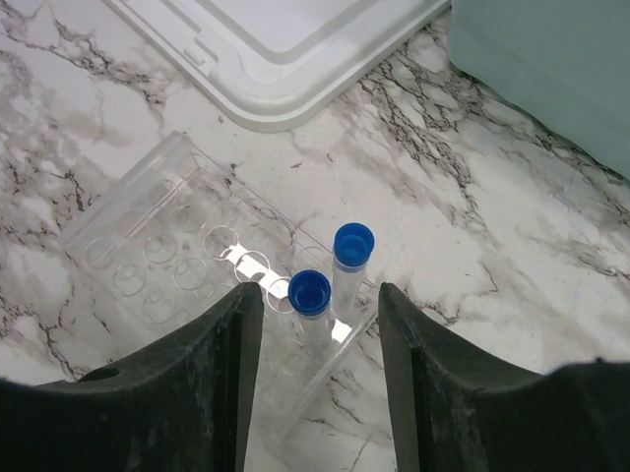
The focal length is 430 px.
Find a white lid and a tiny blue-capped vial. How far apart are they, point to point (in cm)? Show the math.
White lid: at (272, 53), depth ≈ 25.1 cm
Tiny blue-capped vial: at (353, 236), depth ≈ 13.7 cm
Gap across the image ≈ 11.7 cm
Depth gap = 25.1 - 13.7 = 11.4 cm
Straight-line distance = √(gap across the image² + depth gap²) = √(11.7² + 11.4²) = 16.3 cm
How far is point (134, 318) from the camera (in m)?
0.211
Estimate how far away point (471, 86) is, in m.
0.266
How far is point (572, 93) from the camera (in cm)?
21.9
